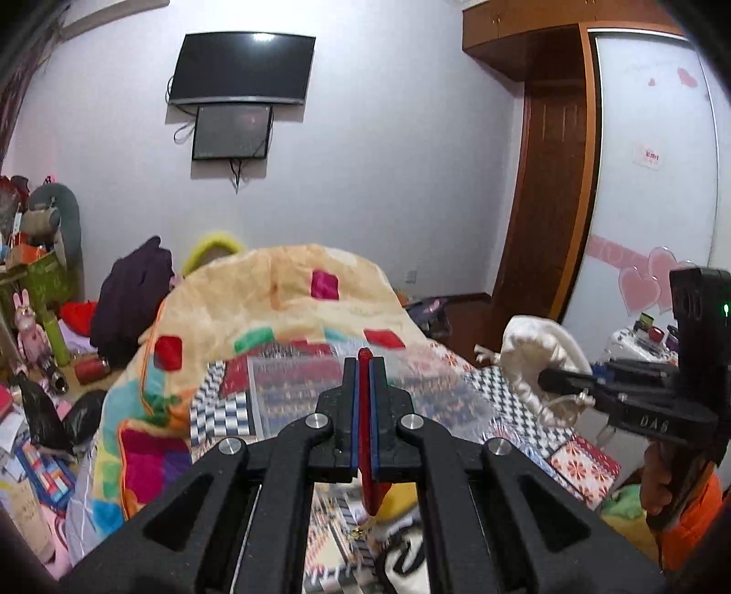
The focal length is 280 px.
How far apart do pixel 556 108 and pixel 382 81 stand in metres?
1.40

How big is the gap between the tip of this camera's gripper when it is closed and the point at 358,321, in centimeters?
61.0

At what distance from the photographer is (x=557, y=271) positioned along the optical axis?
5.605 ft

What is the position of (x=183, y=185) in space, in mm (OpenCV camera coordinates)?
(-967, -582, 1173)

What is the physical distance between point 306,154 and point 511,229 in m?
1.73

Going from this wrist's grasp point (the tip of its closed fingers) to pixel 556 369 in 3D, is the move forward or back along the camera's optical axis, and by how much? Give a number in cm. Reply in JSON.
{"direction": "forward", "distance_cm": 2.8}

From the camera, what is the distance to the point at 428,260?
2.04 m

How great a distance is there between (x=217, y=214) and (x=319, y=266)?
0.90 metres

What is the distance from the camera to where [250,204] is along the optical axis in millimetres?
1382

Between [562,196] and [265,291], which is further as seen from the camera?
[562,196]

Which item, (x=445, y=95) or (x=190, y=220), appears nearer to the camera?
(x=190, y=220)

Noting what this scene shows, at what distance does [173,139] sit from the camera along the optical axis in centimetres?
103.6

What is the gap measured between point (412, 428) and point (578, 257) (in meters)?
1.40

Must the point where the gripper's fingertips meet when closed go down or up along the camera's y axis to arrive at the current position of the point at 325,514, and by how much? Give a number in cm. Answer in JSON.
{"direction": "down", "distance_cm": 17.8}

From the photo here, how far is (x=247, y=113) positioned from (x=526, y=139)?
2081mm

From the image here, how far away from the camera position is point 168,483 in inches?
11.42

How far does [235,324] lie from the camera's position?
639 mm

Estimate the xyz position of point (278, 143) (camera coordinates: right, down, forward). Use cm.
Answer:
(-47.0, -81.5, 130.1)

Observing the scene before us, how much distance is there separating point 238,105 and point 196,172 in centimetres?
41.2

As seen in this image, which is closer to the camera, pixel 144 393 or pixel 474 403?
pixel 474 403

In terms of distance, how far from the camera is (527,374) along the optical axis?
173mm

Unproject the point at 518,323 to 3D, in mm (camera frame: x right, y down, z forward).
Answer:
(111, 20, 182)

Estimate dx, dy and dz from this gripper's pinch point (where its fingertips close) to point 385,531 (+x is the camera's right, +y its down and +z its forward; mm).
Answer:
(19, 191, 67)

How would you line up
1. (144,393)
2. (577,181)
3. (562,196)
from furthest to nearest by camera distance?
(562,196), (577,181), (144,393)

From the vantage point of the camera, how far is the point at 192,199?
4.029ft

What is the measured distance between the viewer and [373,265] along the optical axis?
996 mm

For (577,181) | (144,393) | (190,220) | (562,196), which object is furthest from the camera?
(562,196)
